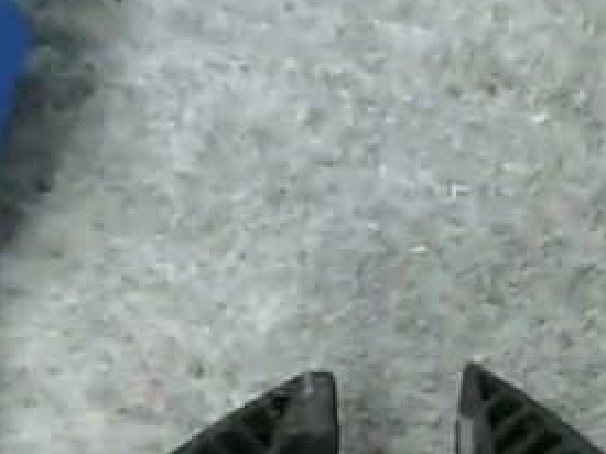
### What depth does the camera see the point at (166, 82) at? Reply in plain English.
Depth: 0.127 meters.

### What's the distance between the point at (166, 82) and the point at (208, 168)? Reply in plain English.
Roughly 0.012 meters.

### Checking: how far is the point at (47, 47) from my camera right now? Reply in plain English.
0.127 meters.

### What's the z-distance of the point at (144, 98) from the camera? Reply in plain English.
Depth: 0.128 meters.

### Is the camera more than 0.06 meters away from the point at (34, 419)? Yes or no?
yes

